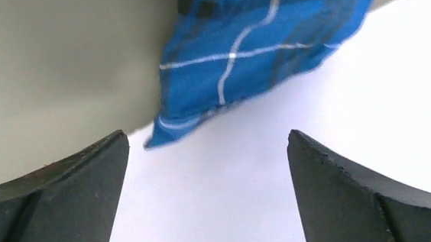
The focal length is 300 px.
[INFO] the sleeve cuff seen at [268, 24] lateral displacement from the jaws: 3.1 cm to the right
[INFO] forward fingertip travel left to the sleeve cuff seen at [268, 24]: 4.4 cm
